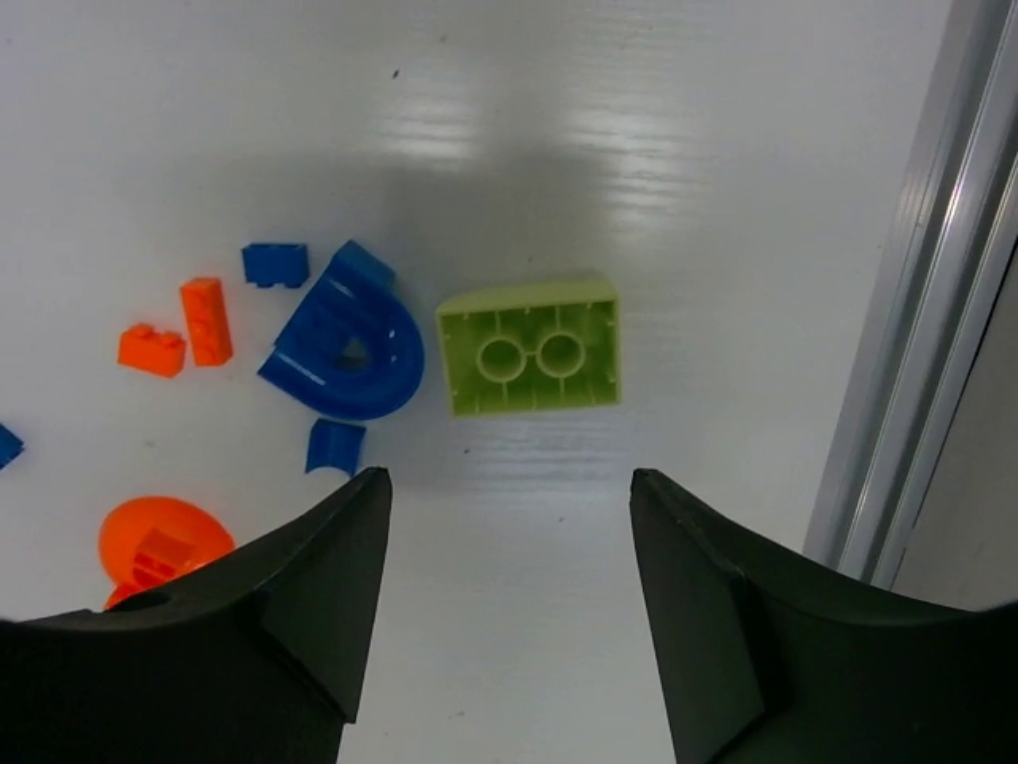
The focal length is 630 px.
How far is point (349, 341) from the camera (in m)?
0.172
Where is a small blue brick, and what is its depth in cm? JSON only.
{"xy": [11, 446], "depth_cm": 19.6}
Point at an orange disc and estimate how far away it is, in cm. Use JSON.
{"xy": [156, 524], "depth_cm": 20.9}
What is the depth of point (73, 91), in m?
0.158
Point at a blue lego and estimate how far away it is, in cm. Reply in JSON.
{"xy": [347, 357], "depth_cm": 18.7}
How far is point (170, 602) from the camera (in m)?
0.072
